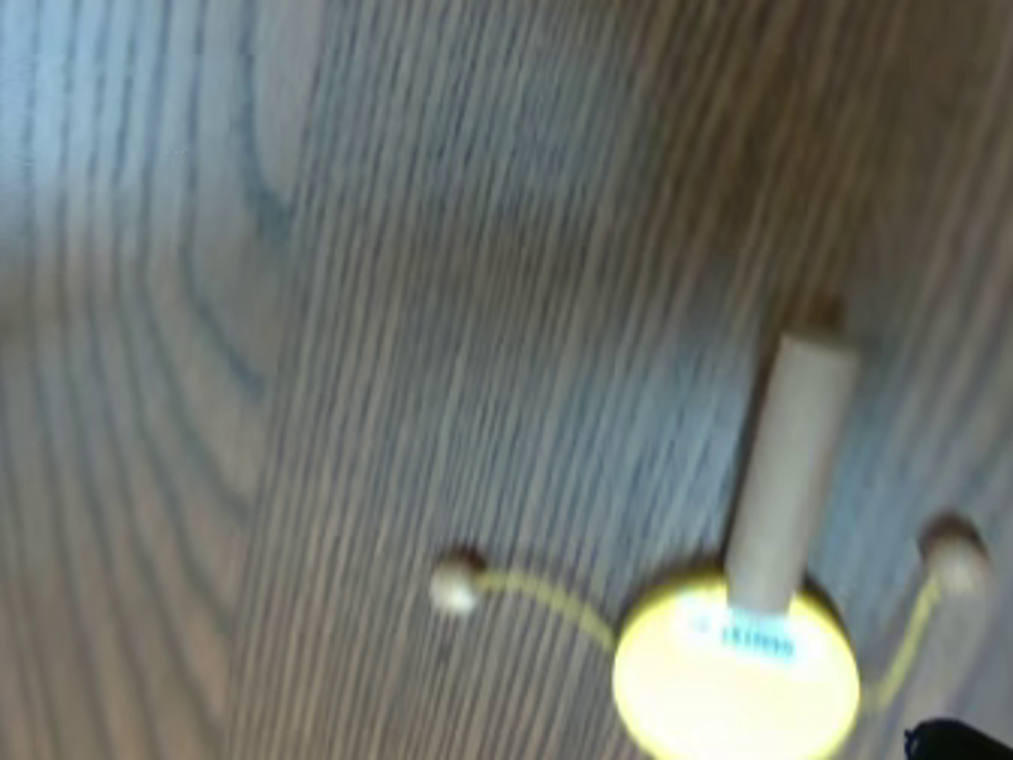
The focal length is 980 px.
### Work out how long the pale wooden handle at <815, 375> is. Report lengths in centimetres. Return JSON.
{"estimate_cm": 5.6}

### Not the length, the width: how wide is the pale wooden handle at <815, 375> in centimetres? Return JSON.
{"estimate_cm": 1.5}

